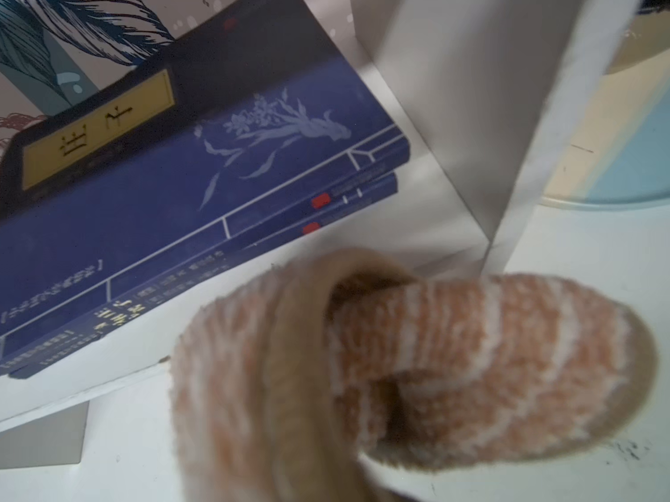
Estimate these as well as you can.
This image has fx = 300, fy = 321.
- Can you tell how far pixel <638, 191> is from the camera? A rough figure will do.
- 23 cm
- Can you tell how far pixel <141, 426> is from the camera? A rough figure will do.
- 23 cm
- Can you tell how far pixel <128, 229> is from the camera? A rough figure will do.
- 12 cm
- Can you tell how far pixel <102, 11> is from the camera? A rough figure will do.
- 33 cm
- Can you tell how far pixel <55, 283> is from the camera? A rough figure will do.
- 11 cm
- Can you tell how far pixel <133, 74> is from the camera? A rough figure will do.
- 16 cm
